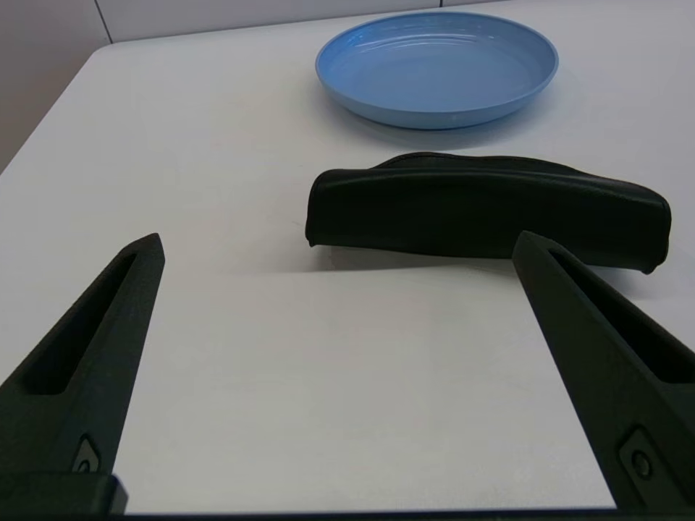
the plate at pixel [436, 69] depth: 0.44 m
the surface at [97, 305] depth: 0.09 m
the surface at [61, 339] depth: 0.08 m
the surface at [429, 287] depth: 0.26 m
